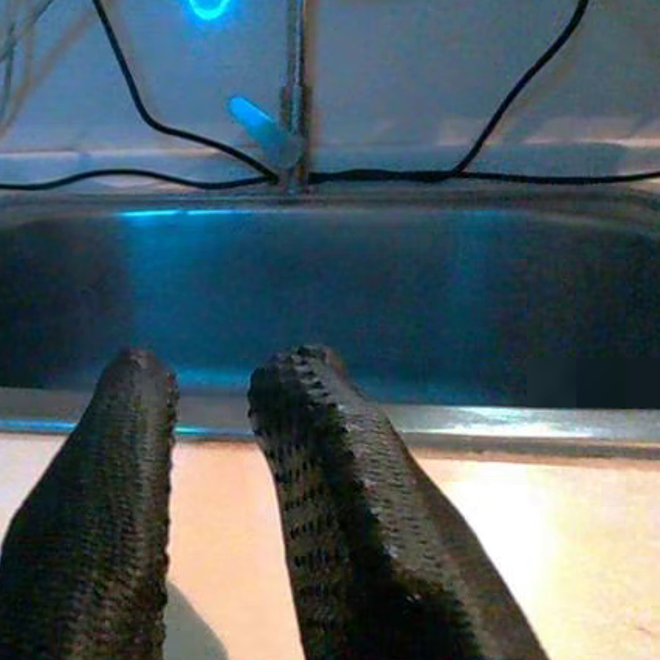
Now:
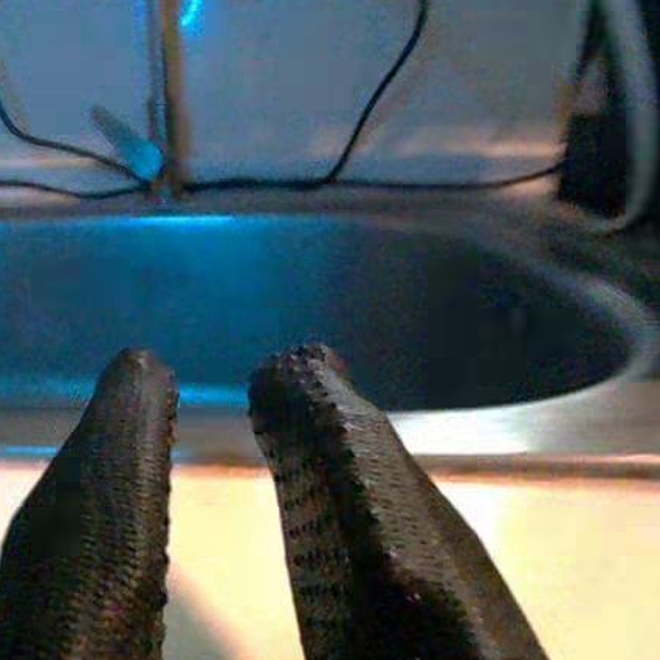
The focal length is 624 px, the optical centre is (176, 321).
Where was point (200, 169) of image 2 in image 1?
[328, 159]
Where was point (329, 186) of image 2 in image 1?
[454, 179]
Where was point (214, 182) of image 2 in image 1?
[340, 172]
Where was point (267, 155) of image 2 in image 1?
[393, 147]
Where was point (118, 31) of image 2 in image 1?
[252, 20]
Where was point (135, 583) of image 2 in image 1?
on the gripper
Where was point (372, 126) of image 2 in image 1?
[506, 118]
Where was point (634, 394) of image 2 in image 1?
out of view
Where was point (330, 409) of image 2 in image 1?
on the gripper
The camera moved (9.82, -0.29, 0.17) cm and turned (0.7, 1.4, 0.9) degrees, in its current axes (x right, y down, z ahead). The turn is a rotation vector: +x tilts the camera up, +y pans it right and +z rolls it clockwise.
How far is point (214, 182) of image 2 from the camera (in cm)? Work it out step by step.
In image 1: (340, 172)
Lens distortion: small
Corrected for the turn = (340, 172) rotated by (-0.7, -1.4, -0.9) degrees = (321, 178)
Parallax in x = 321 - 214 = 107 px
Pixels from centre = 321 - 176 = 145 px
Depth = (focal length * move right - pixels from centre * move ahead) / parallax = (624 * 9.82 - 145 * 0.17) / 107 = (6127.68 - 24.65) / 107 = 6103.03 / 107 = 57.0 cm
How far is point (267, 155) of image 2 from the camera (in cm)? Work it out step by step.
In image 1: (393, 147)
Lens distortion: small
Corrected for the turn = (393, 147) rotated by (-0.7, -1.4, -0.9) degrees = (373, 153)
Parallax in x = 373 - 267 = 106 px
Pixels from centre = 373 - 176 = 197 px
Depth = (focal length * move right - pixels from centre * move ahead) / parallax = (624 * 9.82 - 197 * 0.17) / 106 = (6127.68 - 33.49) / 106 = 6094.19 / 106 = 57.5 cm
